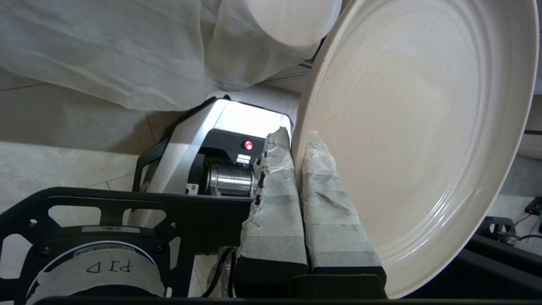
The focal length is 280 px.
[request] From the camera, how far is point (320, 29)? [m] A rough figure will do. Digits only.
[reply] 0.60
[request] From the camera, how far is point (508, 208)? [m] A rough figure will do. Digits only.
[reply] 2.00
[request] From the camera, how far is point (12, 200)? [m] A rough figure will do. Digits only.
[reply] 0.77
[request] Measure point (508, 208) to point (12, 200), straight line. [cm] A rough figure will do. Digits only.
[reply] 278
